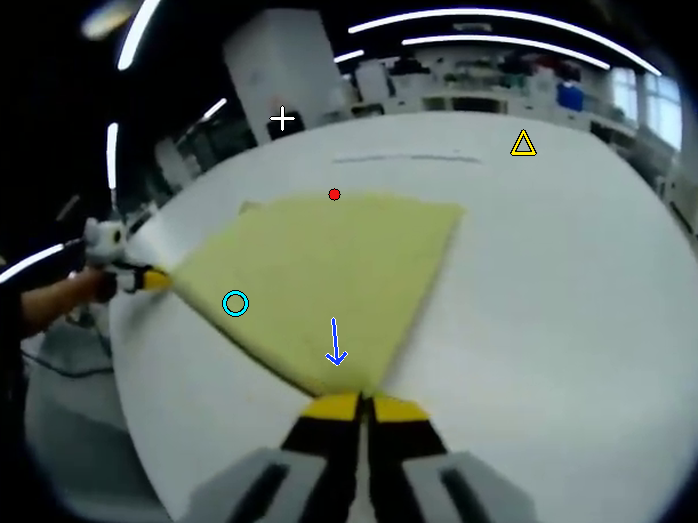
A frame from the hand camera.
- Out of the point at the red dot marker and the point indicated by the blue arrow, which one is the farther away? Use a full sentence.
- Of the pair the point at the red dot marker and the point indicated by the blue arrow, the one farther out is the point at the red dot marker.
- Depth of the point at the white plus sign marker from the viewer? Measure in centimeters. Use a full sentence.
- In camera coordinates, the point at the white plus sign marker has a depth of 234 cm.
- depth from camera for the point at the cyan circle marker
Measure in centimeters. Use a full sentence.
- Relative to the camera, the point at the cyan circle marker sits at a depth of 21 cm.
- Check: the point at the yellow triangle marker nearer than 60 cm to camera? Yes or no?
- Yes.
